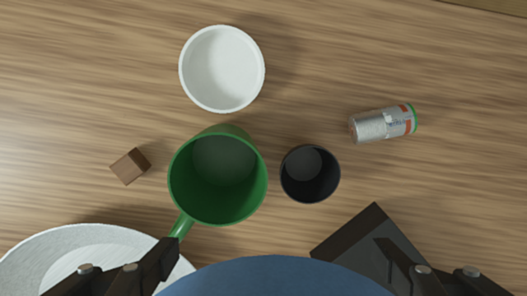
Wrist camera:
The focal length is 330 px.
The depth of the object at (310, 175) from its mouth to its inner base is 3.2 centimetres.
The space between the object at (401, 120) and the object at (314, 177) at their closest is 2.4 centimetres.
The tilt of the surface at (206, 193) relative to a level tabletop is 85 degrees.
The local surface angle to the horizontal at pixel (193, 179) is 85 degrees.
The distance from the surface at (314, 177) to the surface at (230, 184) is 7.7 centimetres.
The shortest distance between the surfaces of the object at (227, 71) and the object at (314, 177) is 5.0 centimetres.
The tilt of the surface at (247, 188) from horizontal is 85 degrees.
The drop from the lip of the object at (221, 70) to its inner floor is 1.6 centimetres.
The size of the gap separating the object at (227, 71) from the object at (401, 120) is 7.9 centimetres.
